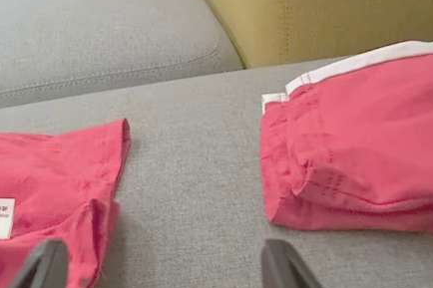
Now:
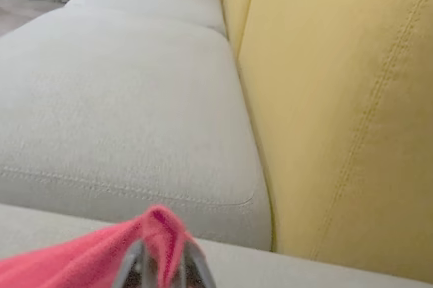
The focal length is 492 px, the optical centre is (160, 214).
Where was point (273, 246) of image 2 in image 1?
hidden
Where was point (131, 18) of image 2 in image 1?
out of view
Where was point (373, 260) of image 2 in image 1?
[336, 57]
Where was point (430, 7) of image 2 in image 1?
out of view
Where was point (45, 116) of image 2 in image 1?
[12, 42]
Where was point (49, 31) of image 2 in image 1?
out of view
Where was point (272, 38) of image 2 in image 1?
out of view
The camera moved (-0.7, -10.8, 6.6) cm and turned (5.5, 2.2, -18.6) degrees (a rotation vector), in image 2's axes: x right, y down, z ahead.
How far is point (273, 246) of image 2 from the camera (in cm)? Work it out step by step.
Same point in image 1: hidden, so can't triangulate
Estimated depth ≈ 63.0 cm
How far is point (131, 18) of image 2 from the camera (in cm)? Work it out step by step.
Same point in image 1: out of view, so can't triangulate
Estimated depth ≈ 132.9 cm
